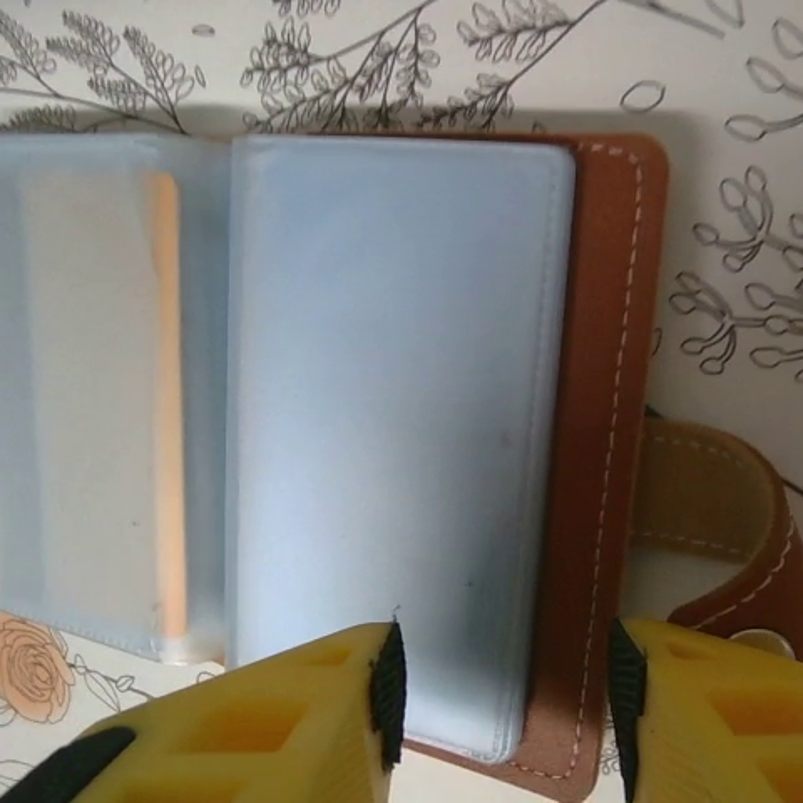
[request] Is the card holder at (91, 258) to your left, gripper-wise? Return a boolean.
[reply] True
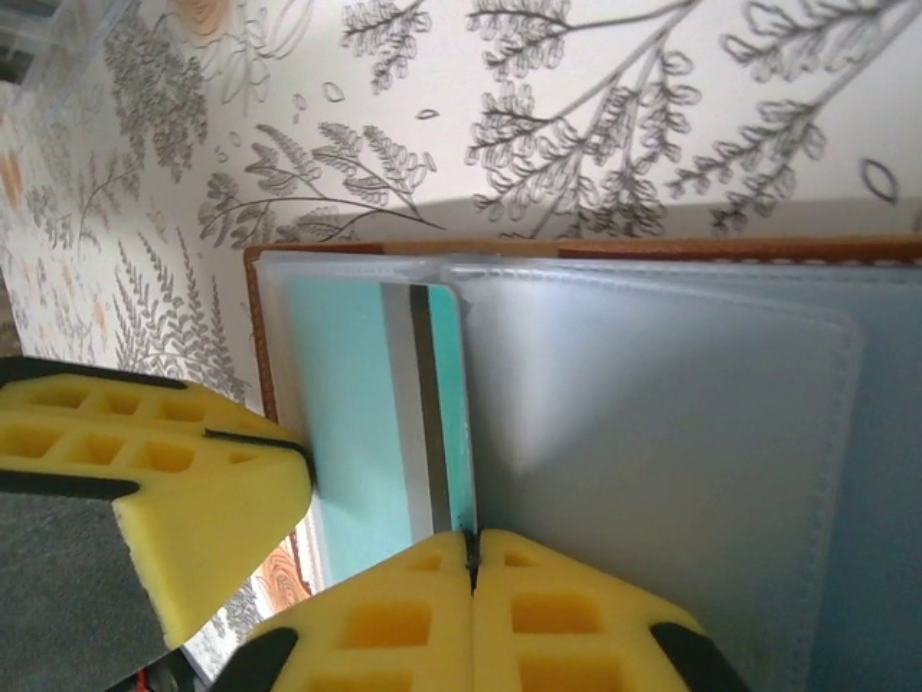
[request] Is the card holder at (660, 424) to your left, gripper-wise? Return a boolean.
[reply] False
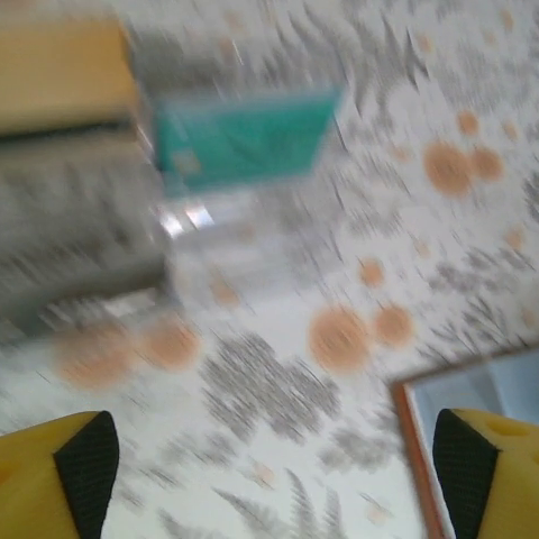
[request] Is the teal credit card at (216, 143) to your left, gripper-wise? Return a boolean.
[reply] True
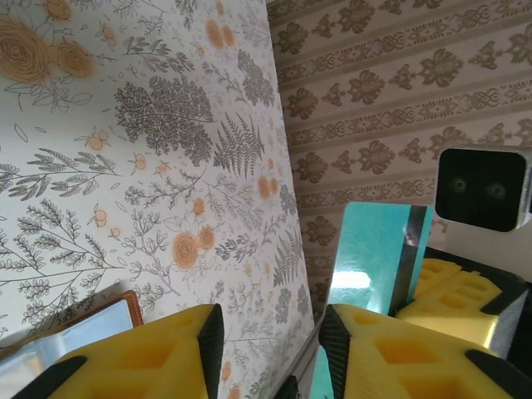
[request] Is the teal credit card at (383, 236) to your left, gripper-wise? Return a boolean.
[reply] False
